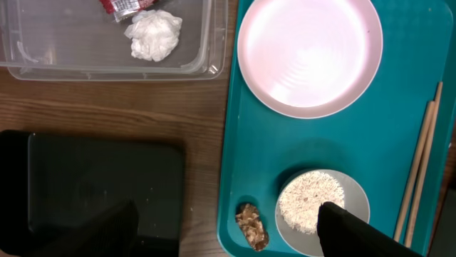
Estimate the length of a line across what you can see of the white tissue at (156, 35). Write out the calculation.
Real size ≈ 7.3 cm
Opposite edges: (126, 29), (178, 40)
Apparent size = √((178 - 126)² + (40 - 29)²) = 53 px
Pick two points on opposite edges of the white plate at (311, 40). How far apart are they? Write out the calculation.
Real size ≈ 18.6 cm
Opposite edges: (239, 59), (380, 59)
Apparent size = 380 - 239 = 141 px
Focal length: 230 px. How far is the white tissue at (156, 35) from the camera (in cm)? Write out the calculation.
Distance from the camera = focal length × real size / apparent size = 230 × 7.3 / 53 = 31.7 cm
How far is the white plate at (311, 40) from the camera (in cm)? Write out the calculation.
Distance from the camera = focal length × real size / apparent size = 230 × 18.6 / 141 = 30.3 cm
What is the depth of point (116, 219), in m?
0.077
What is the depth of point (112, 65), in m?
0.339
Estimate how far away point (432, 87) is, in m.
0.318
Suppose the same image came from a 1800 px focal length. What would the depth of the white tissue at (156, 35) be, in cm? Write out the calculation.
Distance from the camera = focal length × real size / apparent size = 1800 × 7.3 / 53 = 247.9 cm
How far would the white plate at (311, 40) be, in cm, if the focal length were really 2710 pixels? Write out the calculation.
Distance from the camera = focal length × real size / apparent size = 2710 × 18.6 / 141 = 357.5 cm
